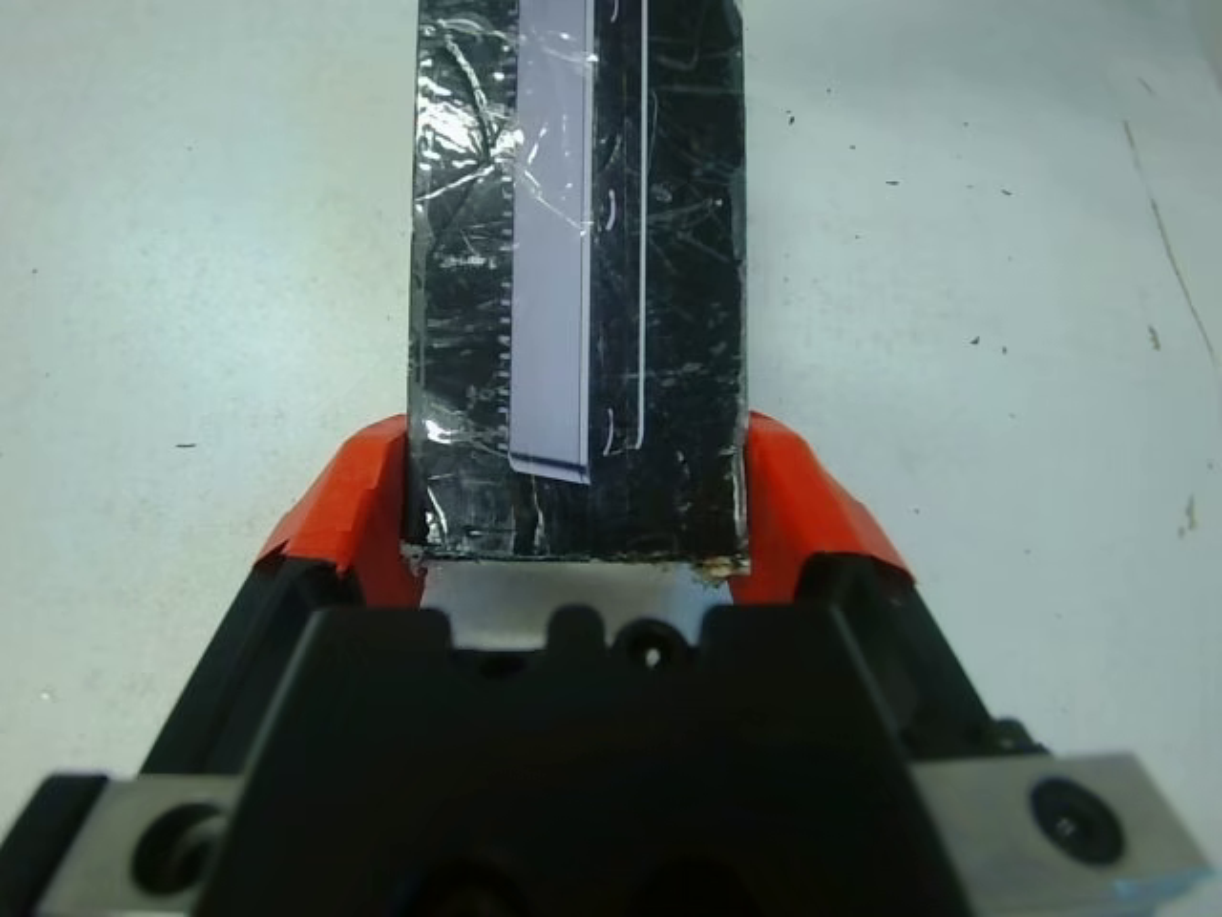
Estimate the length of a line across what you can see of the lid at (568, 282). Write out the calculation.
Actual size ≈ 6.0 cm
Edges: (412, 280), (743, 285)
Size in the image = √((743 - 412)² + (285 - 280)²) = 331 px
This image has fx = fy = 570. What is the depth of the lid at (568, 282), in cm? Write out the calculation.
Depth = focal length × actual size / size in the image = 570 × 6.0 / 331 = 10.3 cm
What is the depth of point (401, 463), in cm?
10.4
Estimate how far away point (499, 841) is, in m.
0.043
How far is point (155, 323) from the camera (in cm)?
14.0
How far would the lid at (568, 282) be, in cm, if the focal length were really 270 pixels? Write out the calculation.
Depth = focal length × actual size / size in the image = 270 × 6.0 / 331 = 4.9 cm
